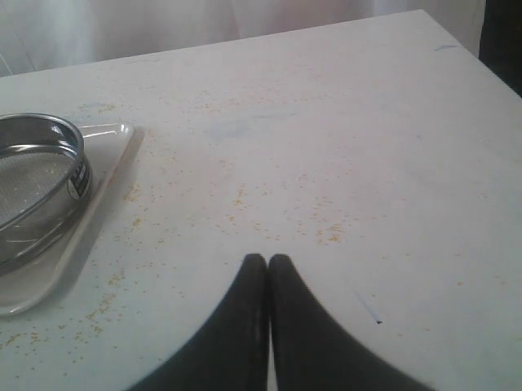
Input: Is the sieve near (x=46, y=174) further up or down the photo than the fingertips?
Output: Up.
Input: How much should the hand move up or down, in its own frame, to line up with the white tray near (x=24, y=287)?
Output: Down: 4.7 inches.
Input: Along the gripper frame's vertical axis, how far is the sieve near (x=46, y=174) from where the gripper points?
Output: Down: 2.8 inches.
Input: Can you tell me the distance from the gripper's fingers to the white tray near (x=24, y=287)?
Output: Approximately 11.1 inches.
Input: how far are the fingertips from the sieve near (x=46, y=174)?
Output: Approximately 15.3 inches.
